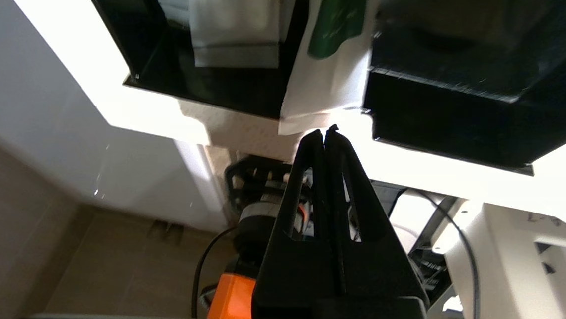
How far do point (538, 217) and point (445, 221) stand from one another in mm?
104

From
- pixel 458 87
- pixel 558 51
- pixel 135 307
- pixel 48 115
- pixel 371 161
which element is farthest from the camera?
pixel 135 307

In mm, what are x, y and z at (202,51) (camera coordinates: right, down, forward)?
(-40, -54, 162)

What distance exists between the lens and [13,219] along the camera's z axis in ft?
4.195

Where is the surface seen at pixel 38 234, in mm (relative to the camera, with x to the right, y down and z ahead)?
(-1036, 318, 1406)

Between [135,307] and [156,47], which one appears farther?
[135,307]

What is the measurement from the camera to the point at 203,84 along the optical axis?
0.166 metres

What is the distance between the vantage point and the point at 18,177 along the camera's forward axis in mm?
1253

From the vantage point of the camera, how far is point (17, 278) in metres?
1.356

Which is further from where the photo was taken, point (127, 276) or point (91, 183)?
point (127, 276)

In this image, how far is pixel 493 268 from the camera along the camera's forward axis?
0.340 m

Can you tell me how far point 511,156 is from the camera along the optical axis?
15.6 centimetres

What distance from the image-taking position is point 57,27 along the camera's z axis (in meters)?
0.219

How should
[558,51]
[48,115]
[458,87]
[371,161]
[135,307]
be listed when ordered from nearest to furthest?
1. [558,51]
2. [458,87]
3. [371,161]
4. [48,115]
5. [135,307]

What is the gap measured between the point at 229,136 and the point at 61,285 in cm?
173.5

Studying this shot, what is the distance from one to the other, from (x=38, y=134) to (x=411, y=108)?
1201 mm

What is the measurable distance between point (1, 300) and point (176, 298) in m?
0.656

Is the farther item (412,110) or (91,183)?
(91,183)

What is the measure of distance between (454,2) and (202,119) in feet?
0.680

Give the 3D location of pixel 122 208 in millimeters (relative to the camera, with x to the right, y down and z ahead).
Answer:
(-700, 214, 1437)

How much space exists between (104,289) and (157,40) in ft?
5.716

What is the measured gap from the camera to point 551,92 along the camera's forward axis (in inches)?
5.81

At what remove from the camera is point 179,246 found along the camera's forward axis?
1.663 metres
